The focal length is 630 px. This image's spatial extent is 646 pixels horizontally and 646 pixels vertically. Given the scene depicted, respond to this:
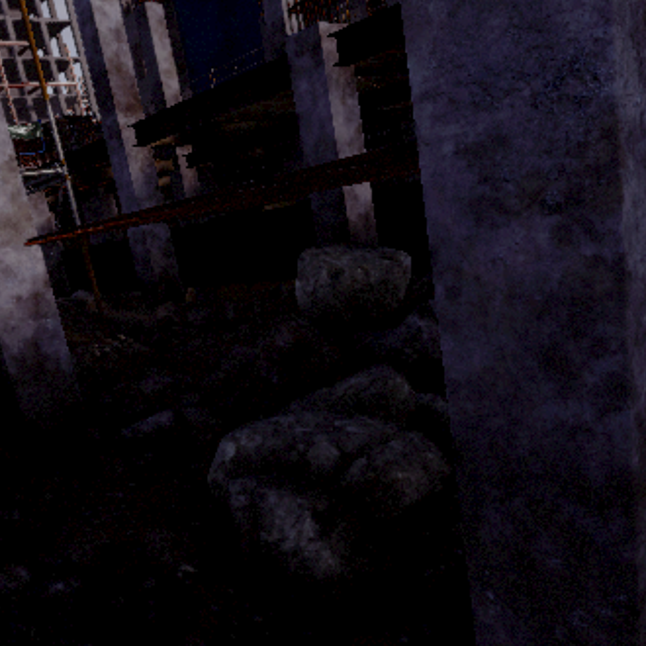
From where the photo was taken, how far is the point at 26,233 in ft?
17.9

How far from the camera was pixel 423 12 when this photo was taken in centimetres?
208

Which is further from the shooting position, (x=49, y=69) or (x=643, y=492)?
(x=49, y=69)

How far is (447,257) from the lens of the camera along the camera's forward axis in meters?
2.23

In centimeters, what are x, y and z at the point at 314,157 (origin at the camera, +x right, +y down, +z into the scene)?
(-17, -224, 893)

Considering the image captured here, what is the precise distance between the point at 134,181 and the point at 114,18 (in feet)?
9.47

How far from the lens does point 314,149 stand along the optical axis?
8.90m

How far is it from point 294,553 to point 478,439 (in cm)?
179

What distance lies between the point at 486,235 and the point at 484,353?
0.40 meters

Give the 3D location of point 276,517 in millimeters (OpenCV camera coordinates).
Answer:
(-288, 1191, 3705)

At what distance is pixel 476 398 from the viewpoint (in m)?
2.29

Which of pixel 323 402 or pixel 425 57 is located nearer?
pixel 425 57

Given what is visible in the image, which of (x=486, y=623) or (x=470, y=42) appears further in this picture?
(x=486, y=623)

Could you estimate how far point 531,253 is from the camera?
2045mm

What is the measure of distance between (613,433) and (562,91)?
1011 millimetres

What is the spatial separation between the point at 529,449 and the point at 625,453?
30 centimetres

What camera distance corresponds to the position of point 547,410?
2.13m

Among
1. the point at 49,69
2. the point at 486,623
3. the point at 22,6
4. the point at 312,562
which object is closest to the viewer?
the point at 486,623

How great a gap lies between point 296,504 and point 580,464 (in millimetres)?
2006

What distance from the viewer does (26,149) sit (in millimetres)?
34077

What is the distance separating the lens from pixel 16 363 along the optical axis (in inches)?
211

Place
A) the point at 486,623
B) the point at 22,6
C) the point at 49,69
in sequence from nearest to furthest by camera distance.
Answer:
the point at 486,623, the point at 22,6, the point at 49,69

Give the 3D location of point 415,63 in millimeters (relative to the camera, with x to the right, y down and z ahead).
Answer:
(282, -818, 2139)
